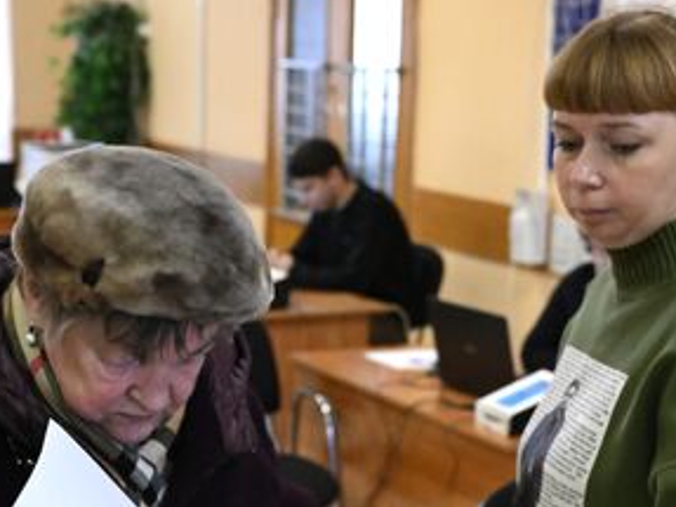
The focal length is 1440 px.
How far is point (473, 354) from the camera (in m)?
3.959
